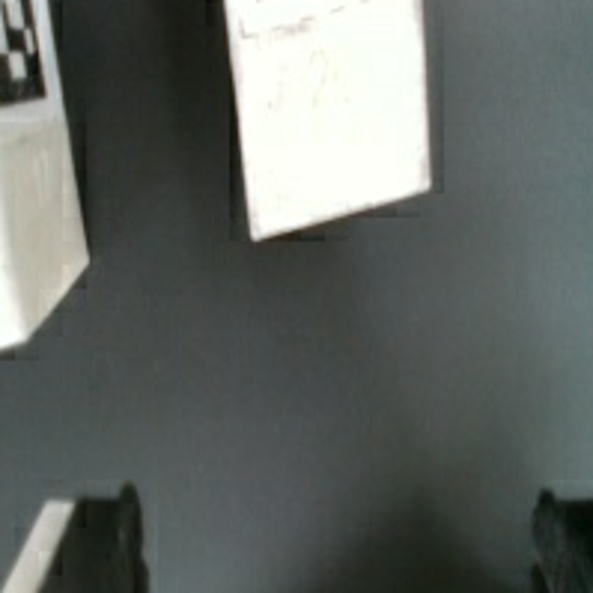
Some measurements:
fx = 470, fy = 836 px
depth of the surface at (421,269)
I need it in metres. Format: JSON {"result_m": 0.113}
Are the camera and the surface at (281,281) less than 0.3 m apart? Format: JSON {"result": true}
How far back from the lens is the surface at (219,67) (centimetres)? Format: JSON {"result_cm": 10.3}
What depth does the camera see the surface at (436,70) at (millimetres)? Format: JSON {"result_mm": 106}
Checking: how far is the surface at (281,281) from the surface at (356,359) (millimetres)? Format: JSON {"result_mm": 21}
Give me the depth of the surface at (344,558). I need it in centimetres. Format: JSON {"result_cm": 12.3}
